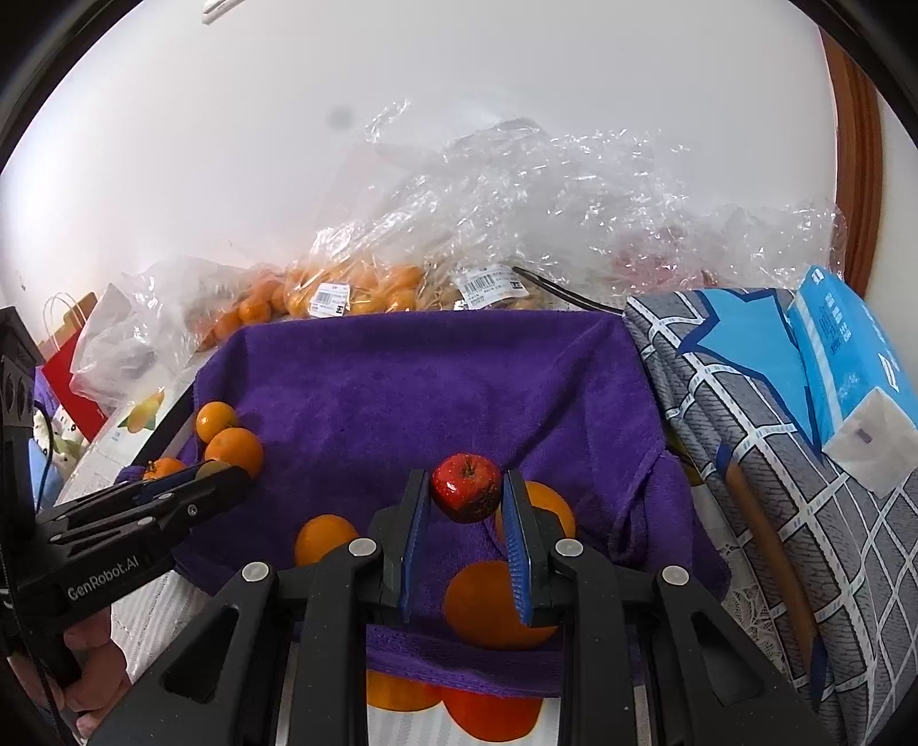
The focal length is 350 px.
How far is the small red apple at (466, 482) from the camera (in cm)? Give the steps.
Actual size ≈ 2.3 cm
Opposite edges: (466, 453), (466, 524)
Apparent size = 524 - 453 = 71 px
Depth = focal length · actual size / apparent size = 350 · 2.3 / 71 = 11.3 cm
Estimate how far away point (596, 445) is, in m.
0.170
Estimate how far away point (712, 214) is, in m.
0.273
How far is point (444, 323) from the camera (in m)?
0.246
